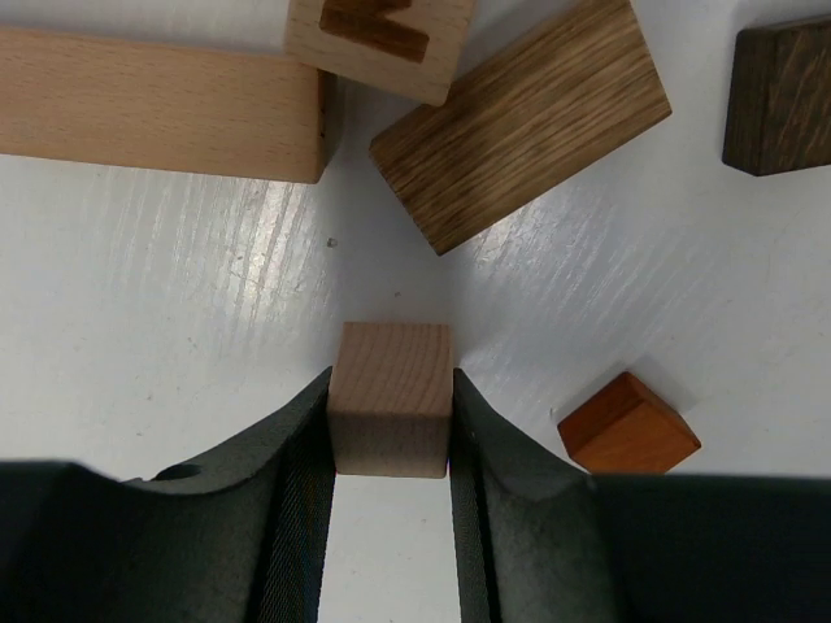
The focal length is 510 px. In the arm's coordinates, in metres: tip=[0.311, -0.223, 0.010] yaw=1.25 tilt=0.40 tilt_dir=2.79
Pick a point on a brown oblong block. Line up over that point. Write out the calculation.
Brown oblong block: pixel (391, 388)
Spot straight below the gripper: (393, 375)
Error right in the picture: about 0.000 m
Error up in the picture: about 0.010 m (as if seen from straight overhead; perspective puts the point's pixel below the landing spot)
Picture right, in the arm's axes = (cos(yaw), sin(yaw)) = (cos(1.25), sin(1.25)) = (0.315, 0.949)
Picture up, in the arm's axes = (-sin(yaw), cos(yaw)) = (-0.949, 0.315)
Move = error right * picture right + error up * picture up = 0.000 * (0.315, 0.949) + 0.010 * (-0.949, 0.315) = (-0.009, 0.003) m
New position = tip + move = (0.311, -0.223) + (-0.009, 0.003) = (0.302, -0.220) m
Length of the move = sqrt((-0.009)^2 + 0.003^2) = 0.009 m
Lined up already (within 0.02 m)? 0.009 < 0.02, so yes
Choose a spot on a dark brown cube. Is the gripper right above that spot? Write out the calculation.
Dark brown cube: pixel (781, 91)
Spot straight below the gripper: (393, 375)
Error right in the picture: about 0.083 m
Error up in the picture: about 0.078 m
Picture right, in the arm's axes = (cos(yaw), sin(yaw)) = (cos(1.25), sin(1.25)) = (0.315, 0.949)
Picture up, in the arm's axes = (-sin(yaw), cos(yaw)) = (-0.949, 0.315)
Move = error right * picture right + error up * picture up = 0.083 * (0.315, 0.949) + 0.078 * (-0.949, 0.315) = (-0.048, 0.103) m
New position = tip + move = (0.311, -0.223) + (-0.048, 0.103) = (0.263, -0.120) m
Length of the move = sqrt((-0.048)^2 + 0.103^2) = 0.114 m
Lined up (within 0.02 m)? 0.114 >= 0.02, so no
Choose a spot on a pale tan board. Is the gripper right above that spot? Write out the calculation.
Pale tan board: pixel (82, 97)
Spot straight below the gripper: (393, 375)
Error right in the picture: about -0.061 m
Error up in the picture: about 0.077 m
Picture right, in the arm's axes = (cos(yaw), sin(yaw)) = (cos(1.25), sin(1.25)) = (0.315, 0.949)
Picture up, in the arm's axes = (-sin(yaw), cos(yaw)) = (-0.949, 0.315)
Move = error right * picture right + error up * picture up = -0.061 * (0.315, 0.949) + 0.077 * (-0.949, 0.315) = (-0.092, -0.034) m
New position = tip + move = (0.311, -0.223) + (-0.092, -0.034) = (0.219, -0.257) m
Length of the move = sqrt((-0.092)^2 + (-0.034)^2) = 0.098 m
Lined up (within 0.02 m)? 0.098 >= 0.02, so no
